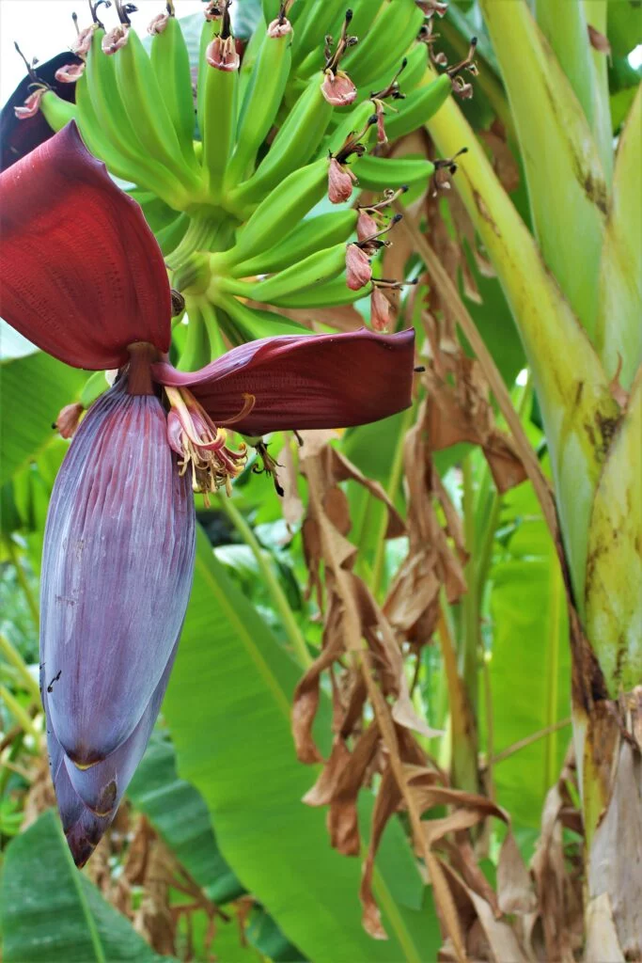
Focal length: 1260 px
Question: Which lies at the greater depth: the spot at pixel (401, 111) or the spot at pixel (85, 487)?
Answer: The spot at pixel (401, 111) is the farther one.

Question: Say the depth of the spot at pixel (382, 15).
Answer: 82.9 cm.

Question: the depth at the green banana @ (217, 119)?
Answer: Estimated at 73.3 cm.

